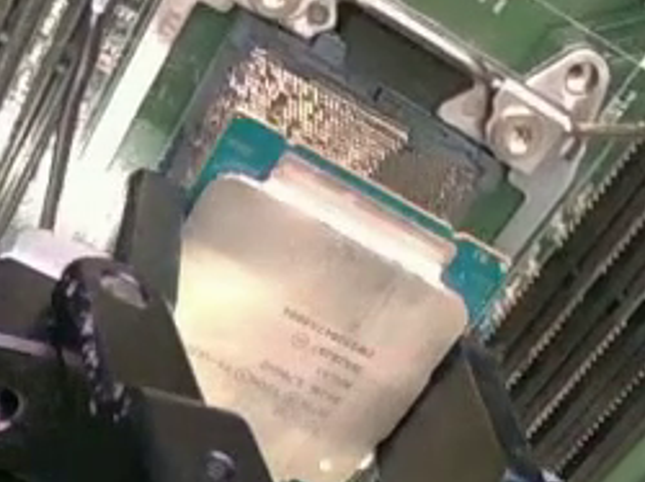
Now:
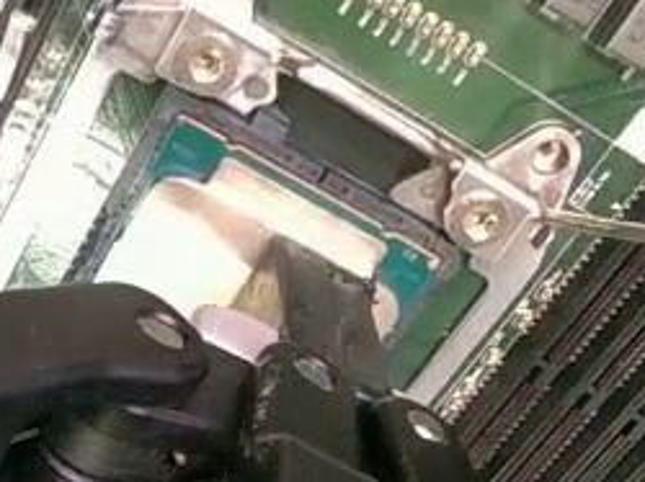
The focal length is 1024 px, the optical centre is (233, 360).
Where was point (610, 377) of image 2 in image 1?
[637, 286]
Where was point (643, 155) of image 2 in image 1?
out of view
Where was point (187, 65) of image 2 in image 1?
out of view
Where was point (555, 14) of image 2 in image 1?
out of view
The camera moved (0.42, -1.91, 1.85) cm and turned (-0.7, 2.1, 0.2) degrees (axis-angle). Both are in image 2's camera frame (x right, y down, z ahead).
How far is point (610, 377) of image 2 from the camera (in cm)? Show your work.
Same point in image 1: (637, 286)
Lens distortion: small
With the camera's turn undone = (637, 286) rotated by (0.7, -2.1, -0.2) degrees = (594, 273)
Parallax in y = 273 - 377 = -104 px
Pixels from centre = 273 - 360 = -87 px
Depth = (focal length · move down - pixels from centre · move ahead) / parallax = (1024 · (-1.91) - (-87) · 1.85) / (-104) = (-1955.84 - (-160.95)) / (-104) = -1794.89 / (-104) = 17.3 cm
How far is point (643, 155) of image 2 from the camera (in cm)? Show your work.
Same point in image 1: out of view, so can't triangulate
Estimated depth ≈ 15.3 cm
